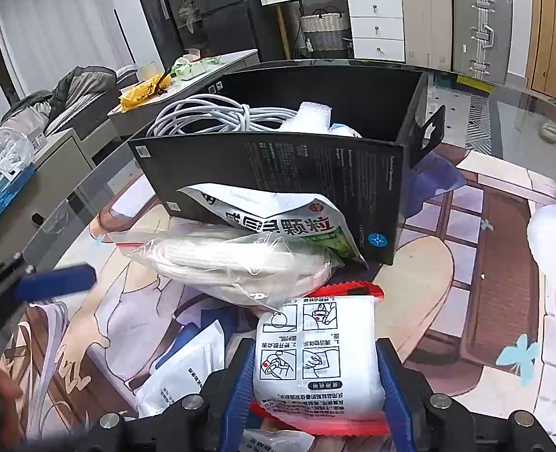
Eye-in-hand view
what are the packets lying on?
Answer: they're on a table with a cartoon-like printed cover.
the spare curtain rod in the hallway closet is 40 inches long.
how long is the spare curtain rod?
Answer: the spare curtain rod is 40 inches long.
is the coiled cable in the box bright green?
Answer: no, it's white or pale grey.
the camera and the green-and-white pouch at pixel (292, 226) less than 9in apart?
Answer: yes
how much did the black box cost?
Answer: i can't tell what it cost from the photo.
